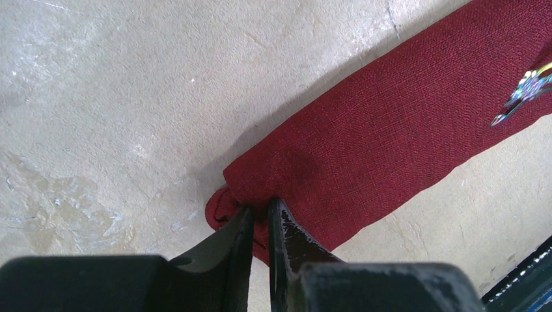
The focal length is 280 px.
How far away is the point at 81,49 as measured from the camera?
111 mm

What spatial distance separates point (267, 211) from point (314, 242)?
52mm

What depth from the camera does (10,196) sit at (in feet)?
0.411

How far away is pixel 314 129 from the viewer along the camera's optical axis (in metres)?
0.132

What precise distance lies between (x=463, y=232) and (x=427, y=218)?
0.044 m

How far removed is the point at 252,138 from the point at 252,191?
2.8 cm

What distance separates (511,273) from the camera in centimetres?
26.1

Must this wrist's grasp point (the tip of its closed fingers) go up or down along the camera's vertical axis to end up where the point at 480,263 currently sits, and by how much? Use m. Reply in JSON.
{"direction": "down", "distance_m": 0.067}

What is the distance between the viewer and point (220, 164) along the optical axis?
0.145 m

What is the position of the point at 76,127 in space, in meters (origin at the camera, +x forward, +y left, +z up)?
(0.121, 0.089, 0.014)

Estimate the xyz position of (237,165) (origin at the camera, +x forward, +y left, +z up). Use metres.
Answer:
(0.135, 0.021, -0.003)

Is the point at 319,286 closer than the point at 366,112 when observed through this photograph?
Yes

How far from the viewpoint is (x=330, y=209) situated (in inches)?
5.93

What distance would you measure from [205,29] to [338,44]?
2.48 inches

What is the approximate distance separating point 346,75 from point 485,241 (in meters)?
0.198

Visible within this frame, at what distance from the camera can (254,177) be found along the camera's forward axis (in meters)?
0.133

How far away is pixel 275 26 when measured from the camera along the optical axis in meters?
0.126

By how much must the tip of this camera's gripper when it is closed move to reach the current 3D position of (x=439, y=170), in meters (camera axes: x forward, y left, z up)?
(0.007, -0.097, 0.018)

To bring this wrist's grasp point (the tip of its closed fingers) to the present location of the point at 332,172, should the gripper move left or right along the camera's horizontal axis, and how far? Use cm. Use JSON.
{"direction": "right", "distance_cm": 3.4}

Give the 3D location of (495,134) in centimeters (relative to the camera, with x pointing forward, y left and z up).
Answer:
(15.4, -12.0, 1.4)

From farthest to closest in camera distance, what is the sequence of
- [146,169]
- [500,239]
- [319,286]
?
1. [500,239]
2. [146,169]
3. [319,286]

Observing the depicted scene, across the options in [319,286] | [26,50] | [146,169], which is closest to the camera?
[319,286]

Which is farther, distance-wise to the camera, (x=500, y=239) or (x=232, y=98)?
(x=500, y=239)

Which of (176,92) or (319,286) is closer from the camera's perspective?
(319,286)

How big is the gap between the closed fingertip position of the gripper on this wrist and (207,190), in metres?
0.032

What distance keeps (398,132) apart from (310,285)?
124 millimetres

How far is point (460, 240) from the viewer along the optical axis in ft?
0.727
